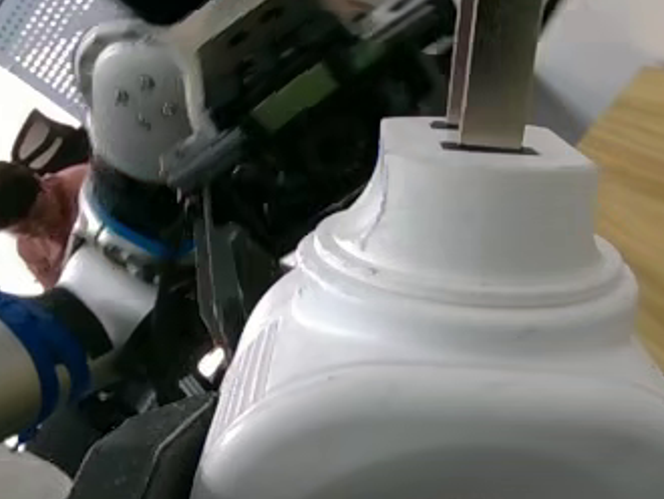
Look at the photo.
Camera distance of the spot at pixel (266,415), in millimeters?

71

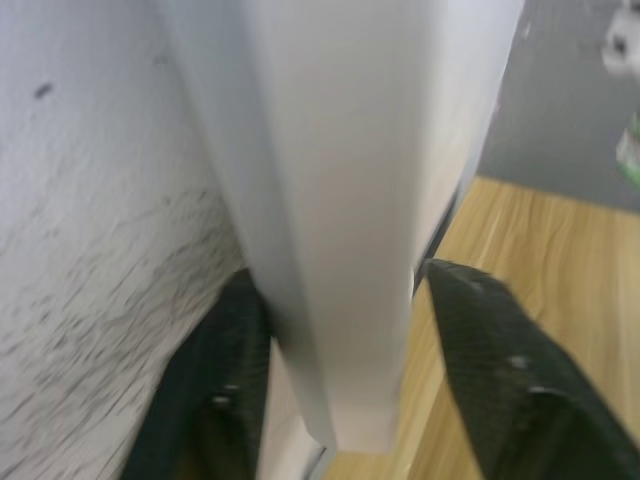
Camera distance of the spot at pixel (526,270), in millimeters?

427

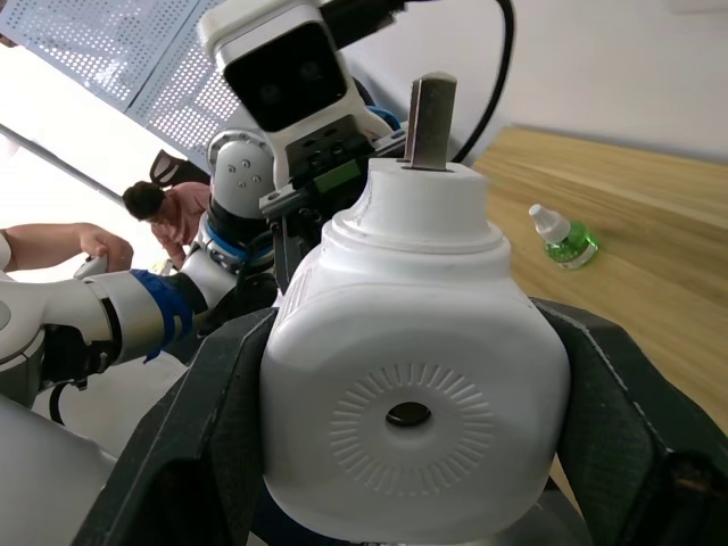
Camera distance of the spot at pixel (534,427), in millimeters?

78

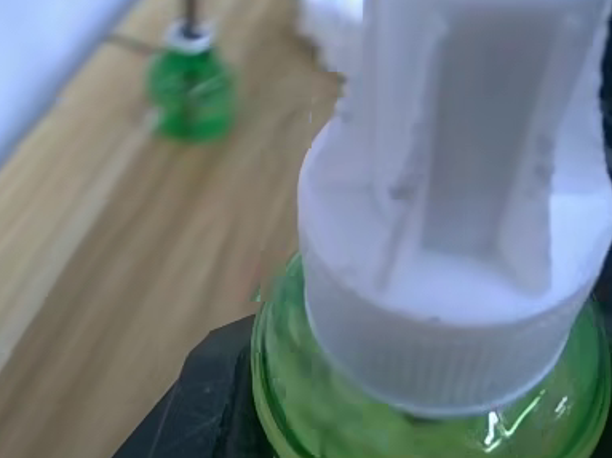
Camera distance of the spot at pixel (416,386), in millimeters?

58

